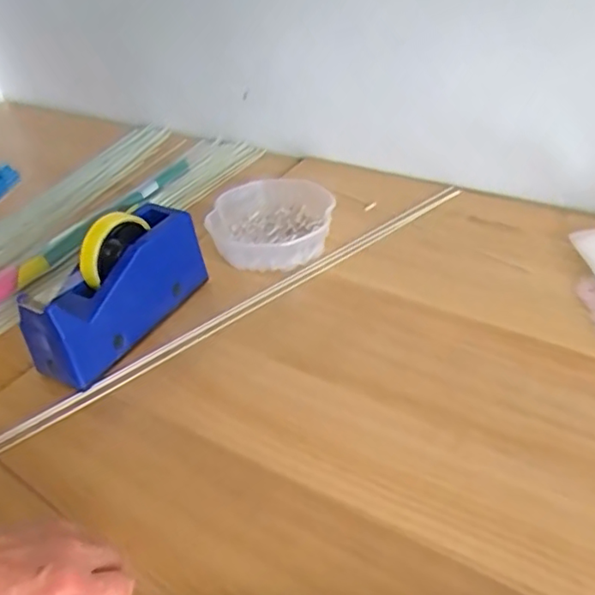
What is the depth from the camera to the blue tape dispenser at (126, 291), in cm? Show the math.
Opposite edges: (32, 361), (196, 235)
Real size across the view ≈ 21.1 cm
Size in the image = √((196 - 32)² + (361 - 235)²) = 207 px
Focal length ≈ 610 px
Depth = focal length · real size / size in the image = 610 · 21.1 / 207 = 62.2 cm
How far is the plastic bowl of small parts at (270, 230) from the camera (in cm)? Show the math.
Opposite edges: (204, 222), (330, 222)
Real size across the view ≈ 15.6 cm
Size in the image = 330 - 204 = 126 px
Depth = focal length · real size / size in the image = 610 · 15.6 / 126 = 75.5 cm
